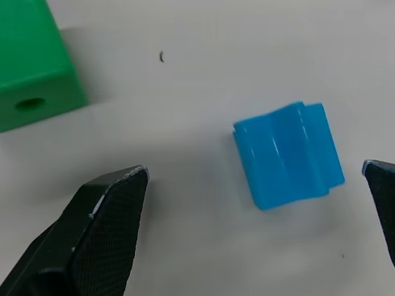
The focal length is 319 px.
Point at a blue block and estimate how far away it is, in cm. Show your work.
Pixel: (288, 155)
Edge pixels: (244, 169), (334, 142)
Apparent size = sqrt((334 - 244)**2 + (169 - 142)**2) = 94 px
Actual size ~ 3.2 cm
Depth = focal length * actual size / apparent size = 319 * 3.2 / 94 = 10.9 cm
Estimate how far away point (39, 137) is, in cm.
10.1
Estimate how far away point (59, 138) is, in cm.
10.2
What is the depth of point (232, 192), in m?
0.12
